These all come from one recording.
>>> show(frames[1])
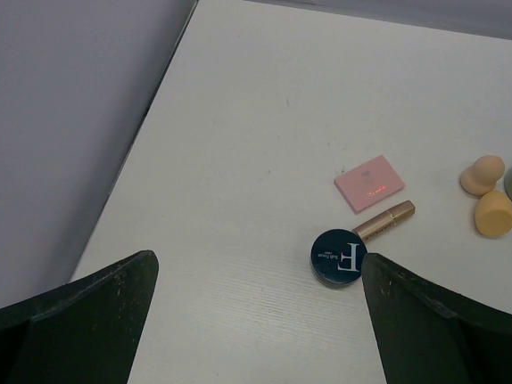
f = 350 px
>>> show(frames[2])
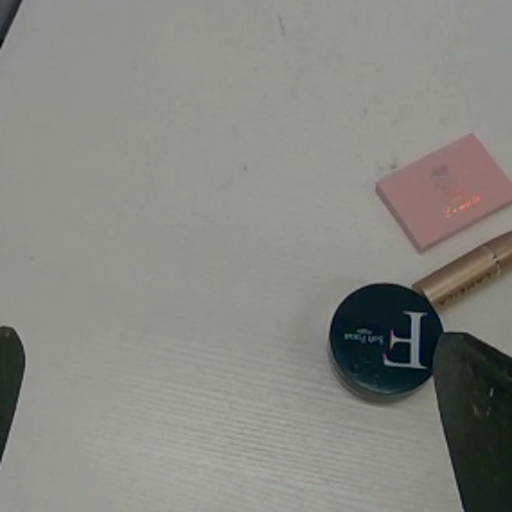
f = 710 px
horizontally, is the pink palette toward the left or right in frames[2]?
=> right
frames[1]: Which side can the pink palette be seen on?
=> right
